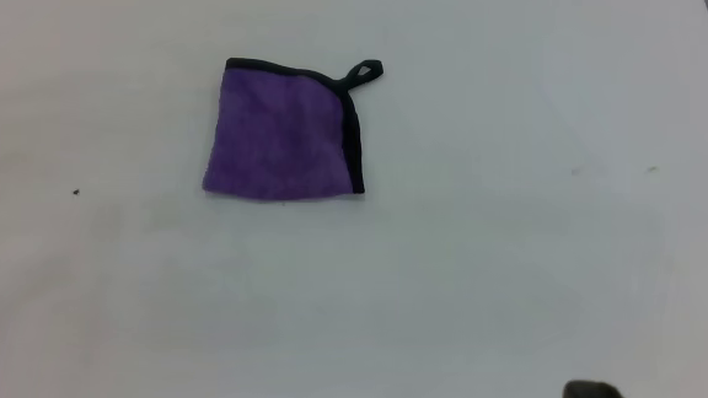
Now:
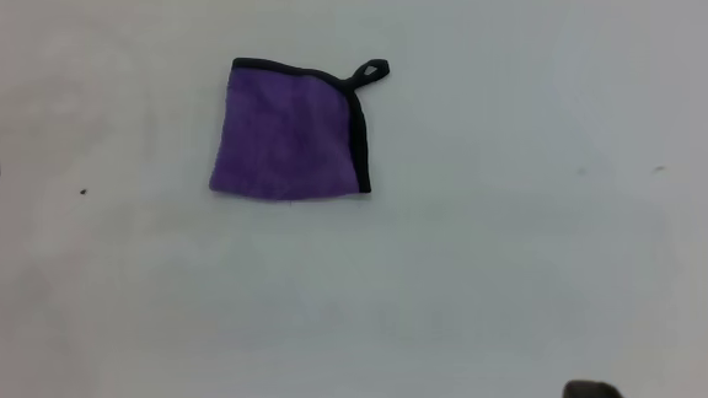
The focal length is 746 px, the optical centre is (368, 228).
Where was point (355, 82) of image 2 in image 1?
[349, 83]
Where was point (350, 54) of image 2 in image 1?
[344, 55]
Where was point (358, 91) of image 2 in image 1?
[351, 92]
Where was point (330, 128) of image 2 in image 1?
[323, 128]
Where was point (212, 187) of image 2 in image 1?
[204, 187]
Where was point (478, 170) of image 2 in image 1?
[472, 170]
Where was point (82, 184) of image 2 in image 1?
[74, 185]
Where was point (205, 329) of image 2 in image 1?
[198, 330]
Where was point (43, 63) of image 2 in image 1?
[36, 63]
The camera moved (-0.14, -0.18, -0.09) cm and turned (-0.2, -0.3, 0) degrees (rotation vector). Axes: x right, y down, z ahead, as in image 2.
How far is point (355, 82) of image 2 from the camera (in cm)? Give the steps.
Same point in image 1: (349, 83)
Lens distortion: small
Without the rotation = (349, 83) rotated by (0.2, 0.3, 0) degrees = (353, 80)
Disparity in x = 353 - 355 = -2 px, too small to triangulate
Depth by eye: about 61.4 cm
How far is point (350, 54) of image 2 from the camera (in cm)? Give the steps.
Same point in image 1: (344, 55)
Lens distortion: small
Without the rotation = (344, 55) rotated by (0.2, 0.3, 0) degrees = (348, 52)
Disparity in x = 348 - 350 = -2 px, too small to triangulate
Depth by eye: about 63.2 cm
